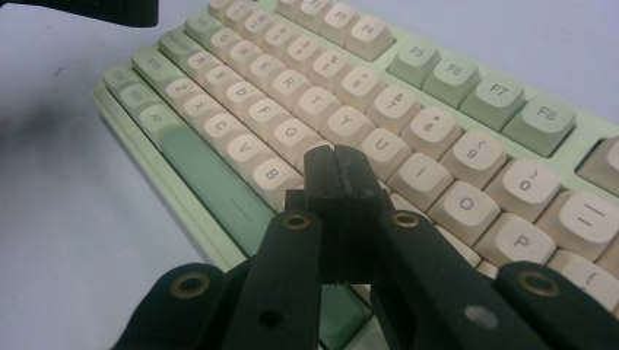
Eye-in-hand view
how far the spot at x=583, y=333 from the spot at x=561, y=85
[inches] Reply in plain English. The direct distance between the spot at x=583, y=333 and the spot at x=561, y=85 works out to 6.7 in.
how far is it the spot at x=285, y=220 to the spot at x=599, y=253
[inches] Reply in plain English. Measured in 3D, the distance from the spot at x=285, y=220 to the spot at x=599, y=253 is 3.7 in.
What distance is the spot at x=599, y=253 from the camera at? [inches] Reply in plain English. The range from the camera to the spot at x=599, y=253 is 3.7 in.
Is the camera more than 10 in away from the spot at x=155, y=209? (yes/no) No.
